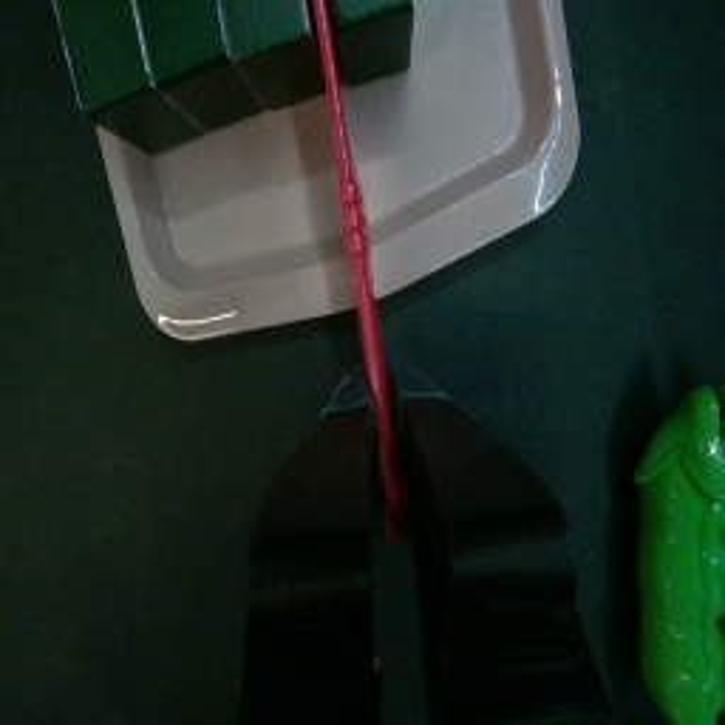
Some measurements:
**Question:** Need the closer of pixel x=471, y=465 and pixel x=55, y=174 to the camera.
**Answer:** pixel x=471, y=465

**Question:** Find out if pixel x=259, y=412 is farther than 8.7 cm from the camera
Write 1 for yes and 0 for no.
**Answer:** 1

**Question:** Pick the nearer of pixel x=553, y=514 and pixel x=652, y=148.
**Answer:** pixel x=553, y=514

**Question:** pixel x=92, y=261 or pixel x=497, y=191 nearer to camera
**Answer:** pixel x=497, y=191

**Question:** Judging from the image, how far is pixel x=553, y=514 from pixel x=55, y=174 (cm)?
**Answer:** 18.9

